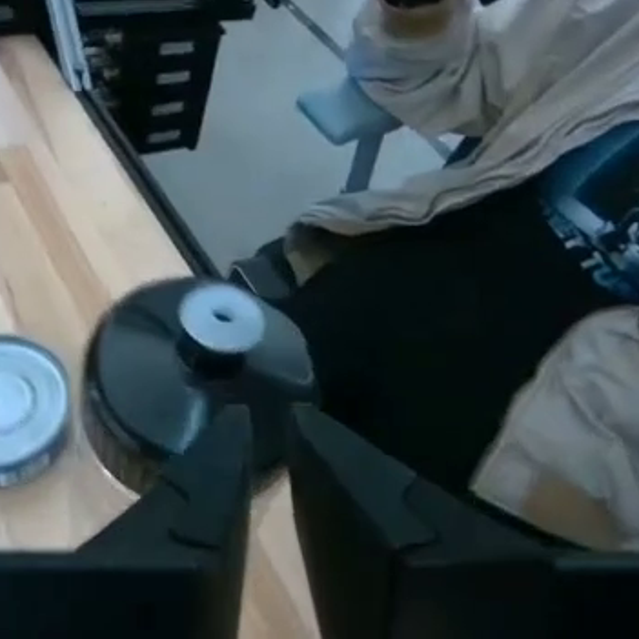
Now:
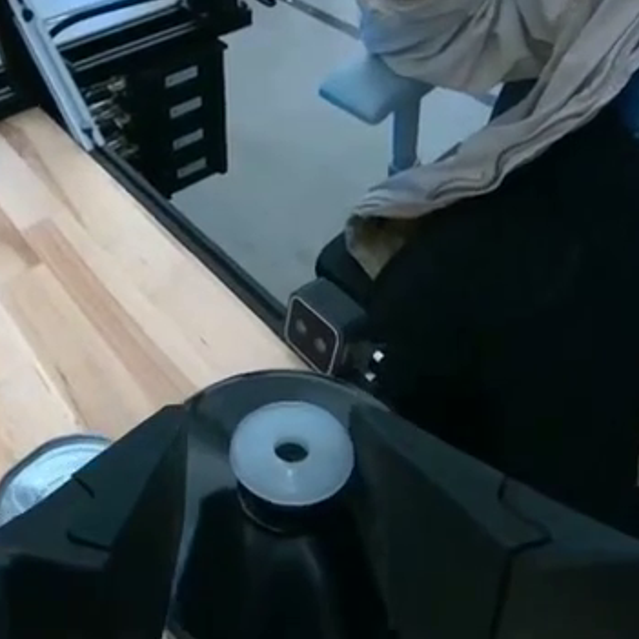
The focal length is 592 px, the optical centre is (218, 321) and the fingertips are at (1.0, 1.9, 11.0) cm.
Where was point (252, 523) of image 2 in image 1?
[186, 363]
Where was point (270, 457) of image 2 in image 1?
[208, 316]
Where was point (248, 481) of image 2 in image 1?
[190, 328]
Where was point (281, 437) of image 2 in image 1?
[217, 306]
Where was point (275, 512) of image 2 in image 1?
[205, 356]
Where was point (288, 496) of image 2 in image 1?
[216, 342]
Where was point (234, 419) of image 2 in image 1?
[182, 292]
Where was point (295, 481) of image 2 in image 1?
[223, 334]
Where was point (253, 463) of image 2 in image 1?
[196, 318]
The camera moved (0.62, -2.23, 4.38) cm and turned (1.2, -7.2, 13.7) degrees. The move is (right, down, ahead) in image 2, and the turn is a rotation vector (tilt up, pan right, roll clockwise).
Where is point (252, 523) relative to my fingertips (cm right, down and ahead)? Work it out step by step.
In image 1: (186, 363)
Lens distortion: small
Without the rotation = (186, 363) rotated by (-1.2, 7.2, -13.7) degrees = (272, 373)
Disparity in y = 373 - 523 = -150 px
Pixels from centre = 373 - 321 = 52 px
Depth = (focal length · move down - pixels from centre · move ahead) / disparity = (592 · (-2.23) - 52 · 4.38) / (-150) = (-1320.16 - 227.76) / (-150) = -1547.92 / (-150) = 10.3 cm
Right of the camera = (x - centre x) · depth / focal length = (252 - 218) · 10.3 / 592 = 0.6 cm
Down from the camera = (y - centre y) · depth / focal length = (523 - 321) · 10.3 / 592 = 3.5 cm
From the fingertips = (right, down, depth) - fingertips = (0.6, 3.5, 10.3) - (1.0, 1.9, 11.0) = (-0.4, 1.6, -0.7) cm
Is that point where the fingertips would close? maybe
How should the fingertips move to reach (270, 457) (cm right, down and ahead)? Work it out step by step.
In image 1: (208, 316)
Lens distortion: small
Without the rotation = (208, 316) rotated by (-1.2, 7.2, -13.7) degrees = (283, 322)
Disparity in y = 322 - 457 = -135 px
Pixels from centre = 322 - 321 = 1 px
Depth = (focal length · move down - pixels from centre · move ahead) / disparity = (592 · (-2.23) - 1 · 4.38) / (-135) = (-1320.16 - 4.38) / (-135) = -1324.54 / (-135) = 9.8 cm
Right of the camera = (x - centre x) · depth / focal length = (270 - 218) · 9.8 / 592 = 0.9 cm
Down from the camera = (y - centre y) · depth / focal length = (457 - 321) · 9.8 / 592 = 2.3 cm
From the fingertips = (right, down, depth) - fingertips = (0.9, 2.3, 9.8) - (1.0, 1.9, 11.0) = (-0.1, 0.4, -1.2) cm
Is that point where the fingertips would close? yes
